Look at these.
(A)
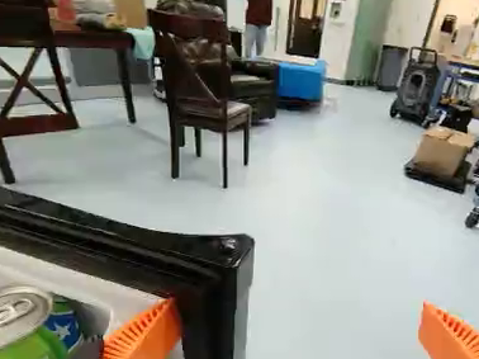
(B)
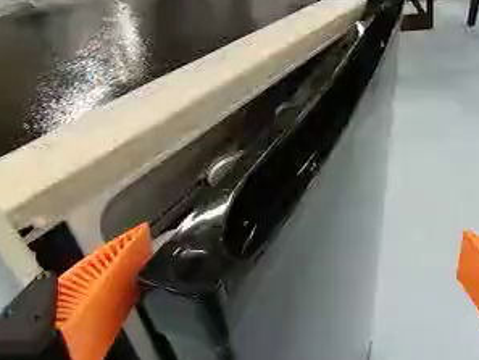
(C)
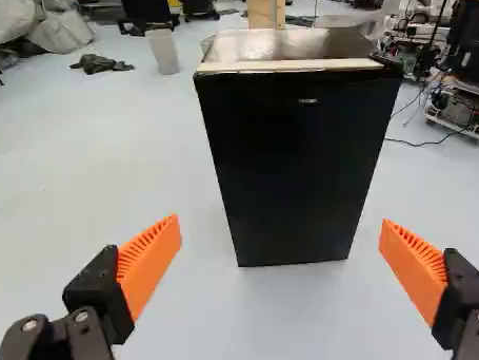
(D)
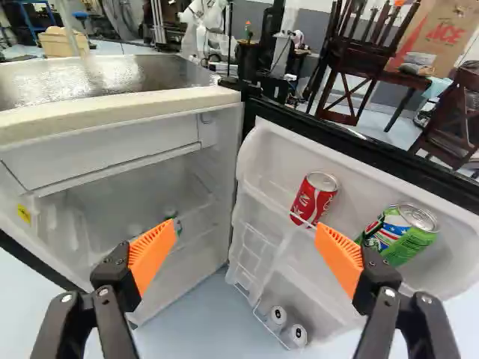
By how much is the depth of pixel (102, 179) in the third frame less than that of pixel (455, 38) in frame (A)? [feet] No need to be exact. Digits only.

16

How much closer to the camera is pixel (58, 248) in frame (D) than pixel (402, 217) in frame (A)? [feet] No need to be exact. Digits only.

5

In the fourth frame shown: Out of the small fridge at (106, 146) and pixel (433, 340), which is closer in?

pixel (433, 340)

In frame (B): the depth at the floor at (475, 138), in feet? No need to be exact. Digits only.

5

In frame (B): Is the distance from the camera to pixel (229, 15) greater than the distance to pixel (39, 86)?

yes

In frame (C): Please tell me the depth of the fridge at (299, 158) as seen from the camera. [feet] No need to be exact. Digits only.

2

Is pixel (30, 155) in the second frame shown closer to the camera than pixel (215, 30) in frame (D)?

yes

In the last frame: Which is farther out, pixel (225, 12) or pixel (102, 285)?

pixel (225, 12)

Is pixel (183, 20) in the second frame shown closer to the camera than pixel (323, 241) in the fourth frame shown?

no

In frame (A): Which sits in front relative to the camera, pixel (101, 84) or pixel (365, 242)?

pixel (365, 242)

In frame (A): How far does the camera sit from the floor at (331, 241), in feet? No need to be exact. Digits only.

5

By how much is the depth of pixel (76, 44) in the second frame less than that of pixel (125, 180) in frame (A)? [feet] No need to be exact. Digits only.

6

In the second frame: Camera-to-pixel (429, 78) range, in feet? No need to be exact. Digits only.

7

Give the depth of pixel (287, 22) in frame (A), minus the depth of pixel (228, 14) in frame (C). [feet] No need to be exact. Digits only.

8

